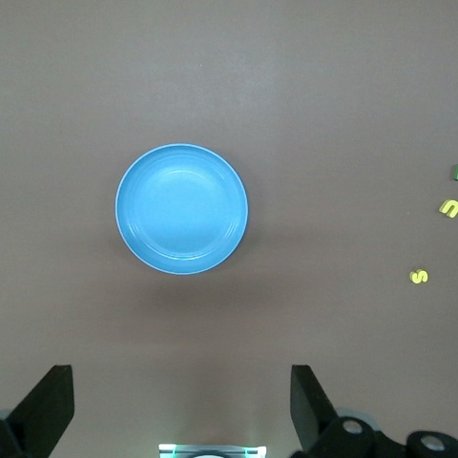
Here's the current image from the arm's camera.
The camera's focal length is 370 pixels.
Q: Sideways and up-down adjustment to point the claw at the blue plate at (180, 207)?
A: 2.9 cm left; 6.6 cm up
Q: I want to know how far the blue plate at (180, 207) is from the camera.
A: 56.3 cm
